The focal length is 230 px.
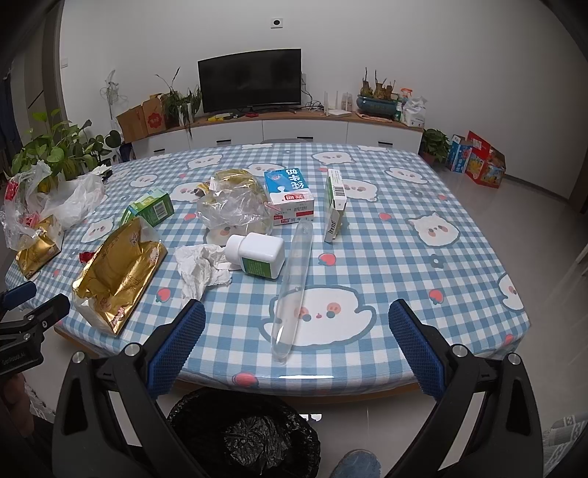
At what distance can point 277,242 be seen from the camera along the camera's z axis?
0.875 feet

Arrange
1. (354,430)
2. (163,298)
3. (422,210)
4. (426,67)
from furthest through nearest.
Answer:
(426,67)
(354,430)
(422,210)
(163,298)

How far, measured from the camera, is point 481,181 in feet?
4.940

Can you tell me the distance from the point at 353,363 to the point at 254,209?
0.746ft

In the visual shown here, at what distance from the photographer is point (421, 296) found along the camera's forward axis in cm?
25.4

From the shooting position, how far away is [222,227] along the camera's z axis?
0.295m

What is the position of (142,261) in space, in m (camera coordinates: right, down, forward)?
(-0.235, 0.033, 0.276)

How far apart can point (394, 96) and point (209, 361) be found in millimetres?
1806

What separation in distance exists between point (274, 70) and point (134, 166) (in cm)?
115.3

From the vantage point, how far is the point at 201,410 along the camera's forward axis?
33.2 cm

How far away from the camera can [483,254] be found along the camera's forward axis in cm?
30.4

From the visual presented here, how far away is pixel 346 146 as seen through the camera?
0.611 m

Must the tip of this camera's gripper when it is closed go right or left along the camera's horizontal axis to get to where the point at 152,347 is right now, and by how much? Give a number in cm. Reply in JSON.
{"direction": "left", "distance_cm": 5.6}

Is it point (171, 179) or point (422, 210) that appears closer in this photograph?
point (422, 210)

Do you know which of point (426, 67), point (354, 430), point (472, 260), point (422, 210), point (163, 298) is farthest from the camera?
point (426, 67)

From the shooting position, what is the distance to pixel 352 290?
266 millimetres

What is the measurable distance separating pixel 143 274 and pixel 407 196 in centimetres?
48.9

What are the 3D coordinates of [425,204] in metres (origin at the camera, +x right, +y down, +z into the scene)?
(0.253, -0.070, 0.404)

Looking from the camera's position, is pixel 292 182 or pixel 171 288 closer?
pixel 171 288

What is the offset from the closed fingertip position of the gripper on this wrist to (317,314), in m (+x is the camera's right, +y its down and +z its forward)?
(0.019, 0.047, 0.114)

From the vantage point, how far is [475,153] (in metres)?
1.468

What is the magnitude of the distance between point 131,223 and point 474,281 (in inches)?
20.52

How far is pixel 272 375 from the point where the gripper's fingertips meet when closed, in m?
0.118

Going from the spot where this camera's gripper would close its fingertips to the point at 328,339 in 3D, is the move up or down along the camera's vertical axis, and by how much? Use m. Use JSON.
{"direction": "down", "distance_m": 0.068}

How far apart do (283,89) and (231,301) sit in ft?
5.025

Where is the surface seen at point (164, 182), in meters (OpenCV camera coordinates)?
(-0.334, -0.141, 0.475)
